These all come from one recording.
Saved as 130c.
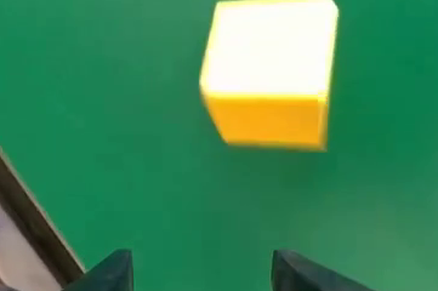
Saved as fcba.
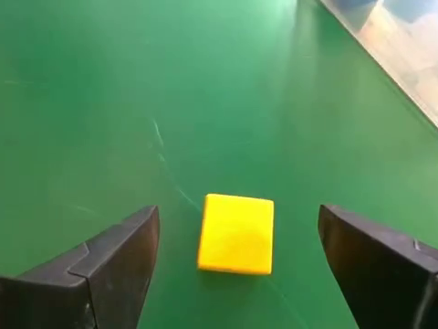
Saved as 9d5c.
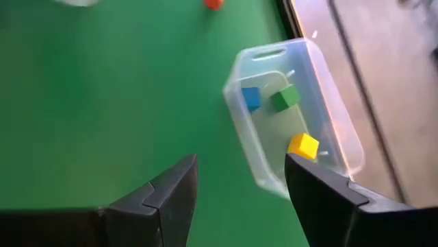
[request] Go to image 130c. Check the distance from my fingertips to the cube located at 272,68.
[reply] Approximately 57 millimeters.
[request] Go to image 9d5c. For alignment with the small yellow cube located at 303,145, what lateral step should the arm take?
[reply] Right: 106 millimeters.
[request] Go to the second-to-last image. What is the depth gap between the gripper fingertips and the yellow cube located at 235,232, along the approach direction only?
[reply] Approximately 13 millimeters.
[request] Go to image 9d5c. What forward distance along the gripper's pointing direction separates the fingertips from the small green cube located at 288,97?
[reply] Approximately 240 millimeters.
